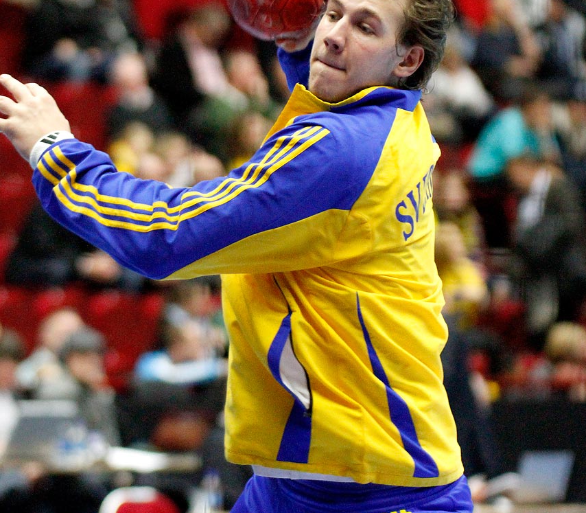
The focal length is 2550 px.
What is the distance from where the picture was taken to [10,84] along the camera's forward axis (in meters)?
5.86

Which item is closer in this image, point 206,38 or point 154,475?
point 154,475

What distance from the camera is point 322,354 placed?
5.69 metres

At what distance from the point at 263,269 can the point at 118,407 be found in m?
10.8

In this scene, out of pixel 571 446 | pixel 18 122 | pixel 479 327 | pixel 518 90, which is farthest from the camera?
pixel 518 90

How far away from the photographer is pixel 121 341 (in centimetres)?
1850

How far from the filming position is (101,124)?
20538mm

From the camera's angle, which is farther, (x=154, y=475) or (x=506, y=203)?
(x=506, y=203)

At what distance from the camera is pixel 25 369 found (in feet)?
55.0

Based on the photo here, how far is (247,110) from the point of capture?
19.5 m

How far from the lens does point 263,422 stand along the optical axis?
227 inches

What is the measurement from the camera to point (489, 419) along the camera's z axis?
15.5 metres

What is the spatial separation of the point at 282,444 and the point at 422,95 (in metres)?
1.05

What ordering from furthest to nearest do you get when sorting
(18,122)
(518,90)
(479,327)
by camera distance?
(518,90) > (479,327) > (18,122)

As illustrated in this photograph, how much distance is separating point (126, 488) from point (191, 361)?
1.51 metres

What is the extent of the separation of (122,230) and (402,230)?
675 mm

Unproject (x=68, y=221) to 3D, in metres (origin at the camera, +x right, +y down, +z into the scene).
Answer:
(-0.50, -0.08, 5.65)

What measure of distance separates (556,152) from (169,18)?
13.6ft

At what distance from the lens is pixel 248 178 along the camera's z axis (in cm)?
559

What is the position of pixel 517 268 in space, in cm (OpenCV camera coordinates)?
(174, 9, 1987)

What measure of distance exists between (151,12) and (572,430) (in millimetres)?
9127

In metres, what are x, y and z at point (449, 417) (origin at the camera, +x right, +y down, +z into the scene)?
(0.37, 0.38, 6.01)

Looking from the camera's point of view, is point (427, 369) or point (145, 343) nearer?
point (427, 369)
